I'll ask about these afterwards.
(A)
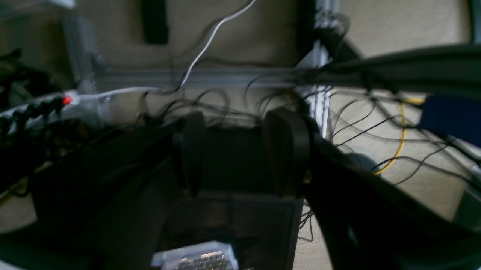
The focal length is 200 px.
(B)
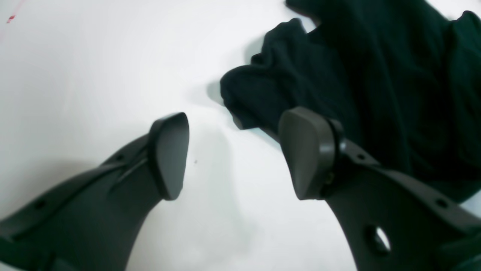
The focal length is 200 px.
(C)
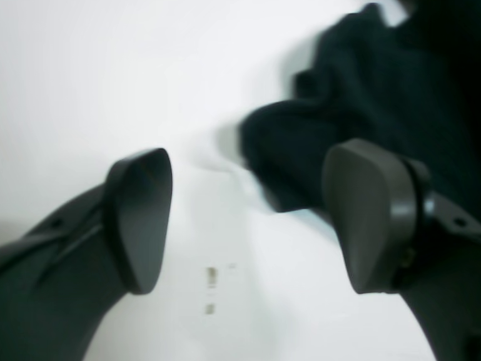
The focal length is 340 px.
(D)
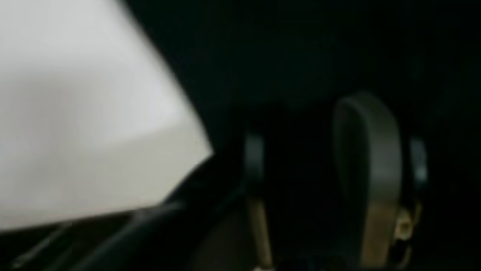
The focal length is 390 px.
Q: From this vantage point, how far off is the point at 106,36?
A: I'd estimate 6.7 inches.
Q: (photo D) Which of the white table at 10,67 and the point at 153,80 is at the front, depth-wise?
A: Should be the point at 153,80.
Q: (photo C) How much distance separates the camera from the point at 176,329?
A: Looks like 6.6 inches.
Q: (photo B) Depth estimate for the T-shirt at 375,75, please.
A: I'd say 8.7 inches.
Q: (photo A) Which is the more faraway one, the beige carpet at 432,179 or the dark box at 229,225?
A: The beige carpet, by depth.
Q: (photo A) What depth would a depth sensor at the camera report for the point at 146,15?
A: 28.9 inches from the camera.
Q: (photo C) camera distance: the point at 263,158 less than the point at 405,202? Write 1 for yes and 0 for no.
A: 0
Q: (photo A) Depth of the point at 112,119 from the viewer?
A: Approximately 33.4 inches.
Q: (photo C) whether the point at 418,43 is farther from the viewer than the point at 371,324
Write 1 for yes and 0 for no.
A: 1
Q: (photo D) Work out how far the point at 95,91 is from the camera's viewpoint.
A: 7.4 inches from the camera.
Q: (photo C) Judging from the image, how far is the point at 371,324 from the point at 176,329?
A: Roughly 3.9 inches.
